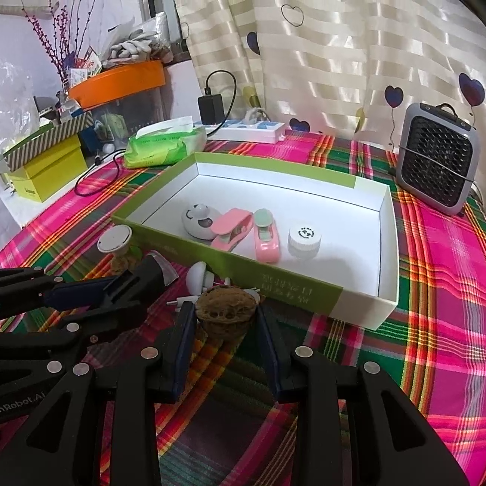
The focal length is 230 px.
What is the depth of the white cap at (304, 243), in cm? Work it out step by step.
True size ≈ 2.8 cm
Edge pixels: (304, 223), (304, 258)
Size in the image = 258 - 223 = 35 px
Distance from the camera = focal length × true size / size in the image = 230 × 2.8 / 35 = 18.4 cm
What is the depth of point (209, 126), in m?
0.438
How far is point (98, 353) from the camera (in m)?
0.141
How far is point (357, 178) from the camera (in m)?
0.201
